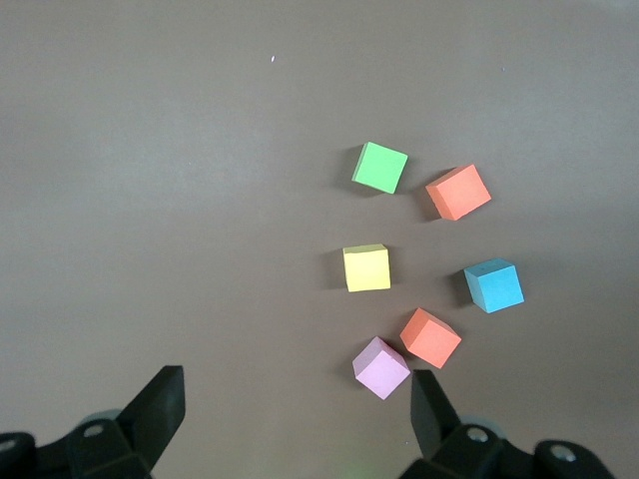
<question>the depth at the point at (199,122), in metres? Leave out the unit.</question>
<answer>0.604</answer>
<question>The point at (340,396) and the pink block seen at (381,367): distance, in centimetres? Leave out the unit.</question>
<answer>11.8</answer>
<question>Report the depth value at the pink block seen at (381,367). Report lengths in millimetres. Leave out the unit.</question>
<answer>605</answer>
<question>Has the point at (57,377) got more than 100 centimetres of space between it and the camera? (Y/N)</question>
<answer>N</answer>
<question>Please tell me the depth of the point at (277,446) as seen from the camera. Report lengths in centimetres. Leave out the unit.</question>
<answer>68.8</answer>
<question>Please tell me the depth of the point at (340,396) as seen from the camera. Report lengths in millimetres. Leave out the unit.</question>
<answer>674</answer>
